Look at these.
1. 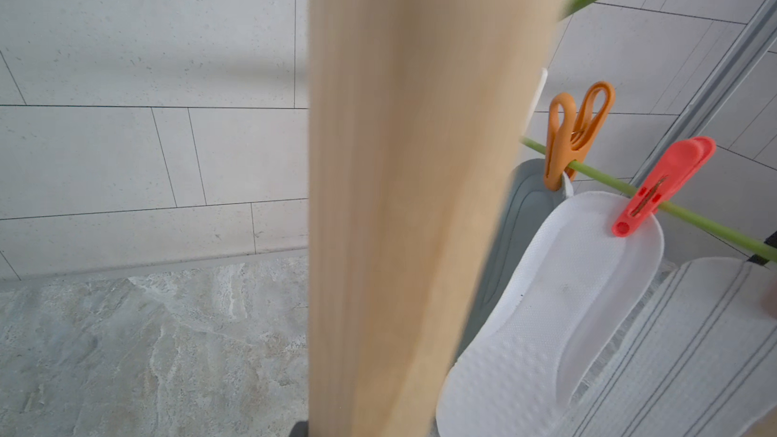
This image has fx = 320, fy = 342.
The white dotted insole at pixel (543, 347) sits 7.8 inches from the gripper's fingertips.
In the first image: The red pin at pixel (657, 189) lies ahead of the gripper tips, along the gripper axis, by 4.0 inches.
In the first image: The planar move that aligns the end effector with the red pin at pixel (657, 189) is 6.6 inches to the right and 1.5 inches up.
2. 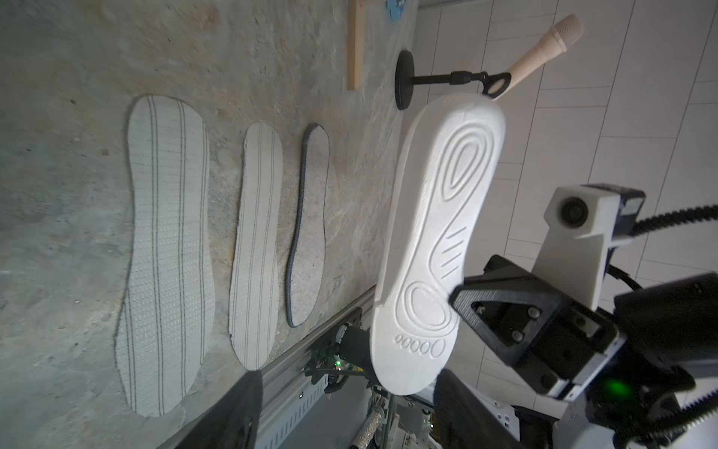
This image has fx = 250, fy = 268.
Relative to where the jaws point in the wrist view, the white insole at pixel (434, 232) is 0.5 inches up.
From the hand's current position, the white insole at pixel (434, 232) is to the right.
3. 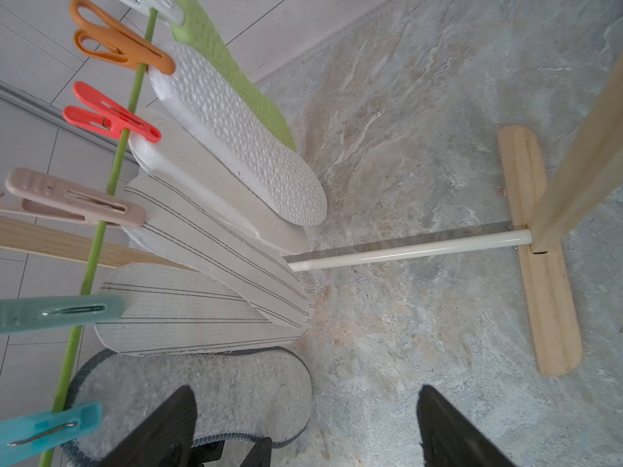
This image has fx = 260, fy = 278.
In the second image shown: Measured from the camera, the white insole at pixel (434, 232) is 6.6 inches away.
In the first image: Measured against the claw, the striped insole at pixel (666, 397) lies right.
